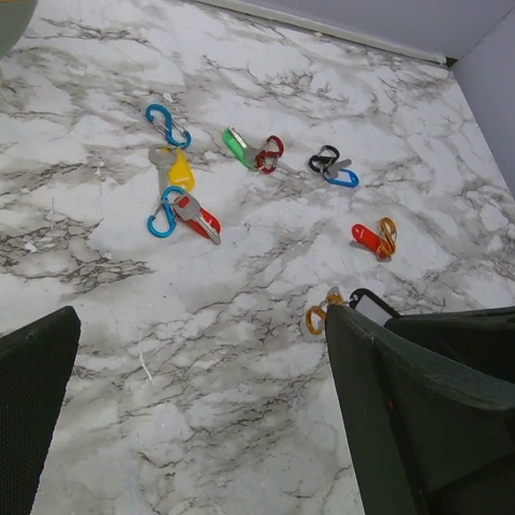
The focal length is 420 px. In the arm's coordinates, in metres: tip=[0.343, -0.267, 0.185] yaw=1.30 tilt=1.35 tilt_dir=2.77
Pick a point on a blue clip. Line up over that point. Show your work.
Blue clip: pixel (165, 128)
Going straight down, the gripper lands at: (115, 390)
Error right in the image ≈ 0.020 m
Error up in the image ≈ 0.235 m
Image right, in the arm's axes = (cos(yaw), sin(yaw)) = (cos(1.30), sin(1.30)) = (0.267, 0.964)
Image up, in the arm's axes = (-sin(yaw), cos(yaw)) = (-0.964, 0.267)
Move = error right × image right + error up × image up = 0.020 × (0.267, 0.964) + 0.235 × (-0.964, 0.267) = (-0.221, 0.082) m
Target = tip + move = (0.343, -0.267) + (-0.221, 0.082) = (0.122, -0.185) m
Distance to move = √((-0.221)² + 0.082²) = 0.236 m
Lined up to begin with (within 0.02 m)? 0.236 ≥ 0.02, so no
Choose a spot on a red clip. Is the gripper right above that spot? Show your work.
Red clip: pixel (265, 155)
Going straight down, the gripper lands at: (115, 390)
Error right in the image ≈ 0.123 m
Error up in the image ≈ 0.236 m
Image right, in the arm's axes = (cos(yaw), sin(yaw)) = (cos(1.30), sin(1.30)) = (0.267, 0.964)
Image up, in the arm's axes = (-sin(yaw), cos(yaw)) = (-0.964, 0.267)
Move = error right × image right + error up × image up = 0.123 × (0.267, 0.964) + 0.236 × (-0.964, 0.267) = (-0.195, 0.182) m
Target = tip + move = (0.343, -0.267) + (-0.195, 0.182) = (0.148, -0.085) m
Distance to move = √((-0.195)² + 0.182²) = 0.267 m
Lined up (within 0.02 m)? 0.267 ≥ 0.02, so no
